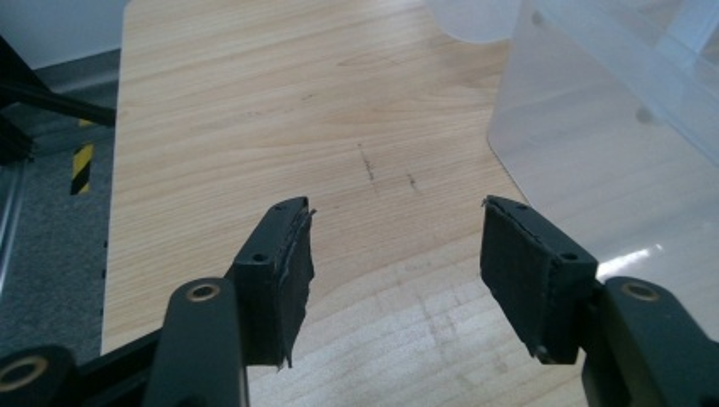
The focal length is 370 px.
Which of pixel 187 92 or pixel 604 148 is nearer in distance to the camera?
pixel 604 148

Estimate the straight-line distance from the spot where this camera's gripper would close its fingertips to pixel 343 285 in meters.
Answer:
0.075

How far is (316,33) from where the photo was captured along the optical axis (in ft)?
0.973

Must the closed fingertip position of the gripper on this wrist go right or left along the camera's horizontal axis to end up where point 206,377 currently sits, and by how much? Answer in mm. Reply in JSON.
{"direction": "left", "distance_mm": 31}

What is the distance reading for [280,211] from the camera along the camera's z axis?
0.096 m

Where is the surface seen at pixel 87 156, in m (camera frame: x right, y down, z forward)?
(-0.802, -0.135, 1.072)

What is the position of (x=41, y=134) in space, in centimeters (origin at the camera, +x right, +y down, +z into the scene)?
(-99.0, -21.1, 113.3)

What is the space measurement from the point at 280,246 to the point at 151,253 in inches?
5.93

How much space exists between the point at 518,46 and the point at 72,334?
997 mm

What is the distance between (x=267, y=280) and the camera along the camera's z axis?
0.072 m

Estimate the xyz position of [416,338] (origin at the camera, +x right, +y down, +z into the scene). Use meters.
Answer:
(0.025, 0.060, 0.163)

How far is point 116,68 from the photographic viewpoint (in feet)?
4.179

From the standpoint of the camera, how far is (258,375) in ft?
0.522

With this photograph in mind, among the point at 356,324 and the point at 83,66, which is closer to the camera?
the point at 356,324

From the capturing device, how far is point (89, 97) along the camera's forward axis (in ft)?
4.029

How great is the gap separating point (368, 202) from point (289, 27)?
18.6 cm

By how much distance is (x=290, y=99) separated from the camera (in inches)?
10.04

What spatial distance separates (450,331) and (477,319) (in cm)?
1.4

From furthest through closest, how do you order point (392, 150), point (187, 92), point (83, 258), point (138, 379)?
point (83, 258) → point (187, 92) → point (392, 150) → point (138, 379)

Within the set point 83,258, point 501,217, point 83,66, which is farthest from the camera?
point 83,66

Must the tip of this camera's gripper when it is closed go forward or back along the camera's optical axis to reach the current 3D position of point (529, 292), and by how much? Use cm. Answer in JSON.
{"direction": "back", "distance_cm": 3.2}

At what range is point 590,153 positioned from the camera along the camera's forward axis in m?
0.145

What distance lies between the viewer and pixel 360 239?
0.629 feet

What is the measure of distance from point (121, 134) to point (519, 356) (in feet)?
0.888

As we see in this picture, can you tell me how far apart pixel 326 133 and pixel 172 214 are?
10.3cm

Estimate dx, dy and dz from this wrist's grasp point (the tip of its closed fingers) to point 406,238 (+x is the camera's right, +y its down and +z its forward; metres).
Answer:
(0.014, 0.011, 0.077)
